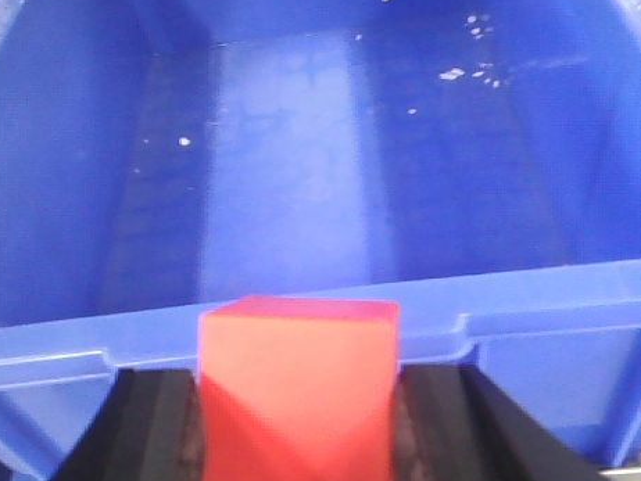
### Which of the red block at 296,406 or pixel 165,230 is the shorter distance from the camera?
The red block at 296,406

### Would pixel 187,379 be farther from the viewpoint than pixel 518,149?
No

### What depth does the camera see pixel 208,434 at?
4.5 inches

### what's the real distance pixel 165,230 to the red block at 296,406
16.3 inches

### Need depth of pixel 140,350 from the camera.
9.2 inches

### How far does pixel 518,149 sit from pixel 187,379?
17.8 inches

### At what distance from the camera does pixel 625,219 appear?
13.7 inches

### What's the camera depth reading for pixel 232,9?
25.3 inches

